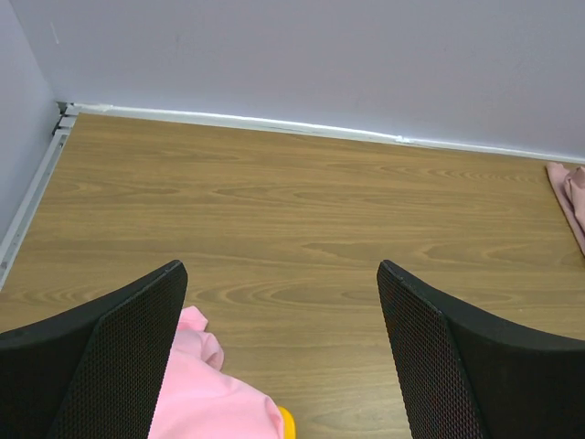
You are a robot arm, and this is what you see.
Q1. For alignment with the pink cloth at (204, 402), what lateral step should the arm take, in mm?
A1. Close to 70 millimeters to the left.

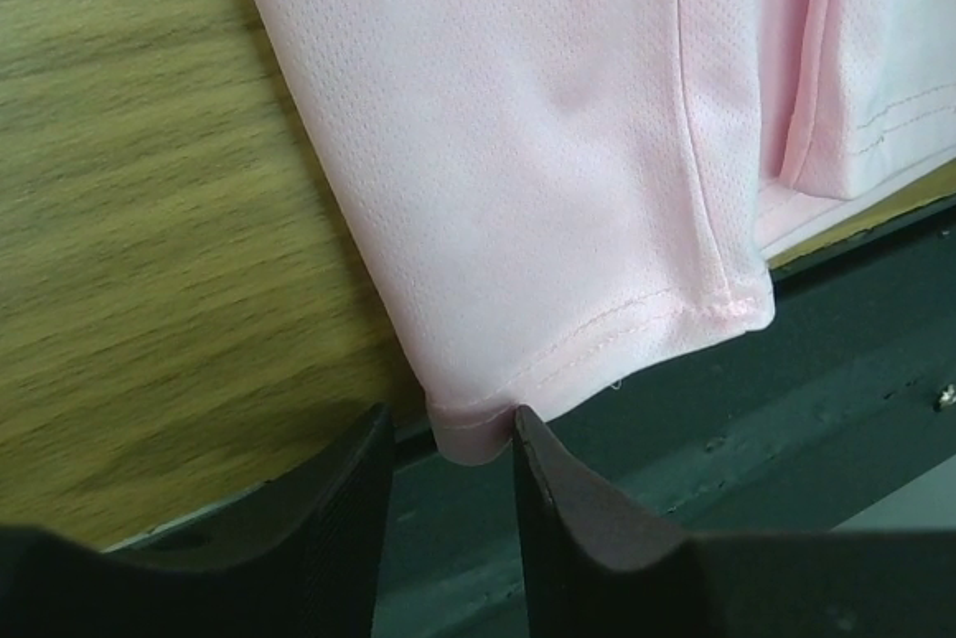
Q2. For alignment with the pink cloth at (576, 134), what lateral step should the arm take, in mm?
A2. Close to 28 millimeters to the right.

